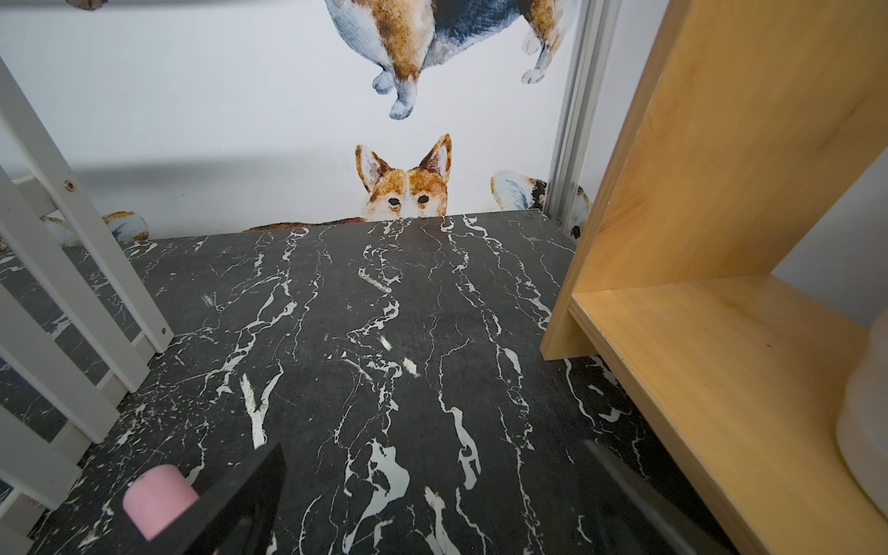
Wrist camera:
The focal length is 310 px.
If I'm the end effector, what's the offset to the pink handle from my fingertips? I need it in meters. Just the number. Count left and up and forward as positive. [0.151, -0.083, 0.038]
